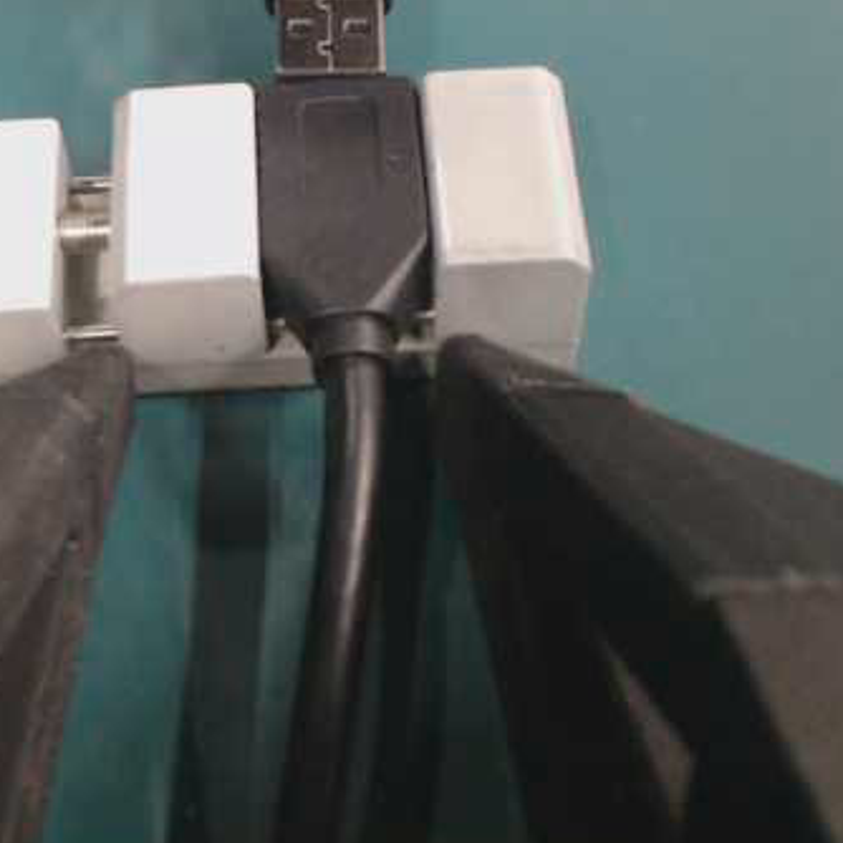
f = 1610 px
[INFO] the white block at (190, 223) - width (m): 0.013
[INFO] camera range to the female connector at (339, 195) (m): 0.143
[INFO] range to the white block at (190, 223) (m): 0.137
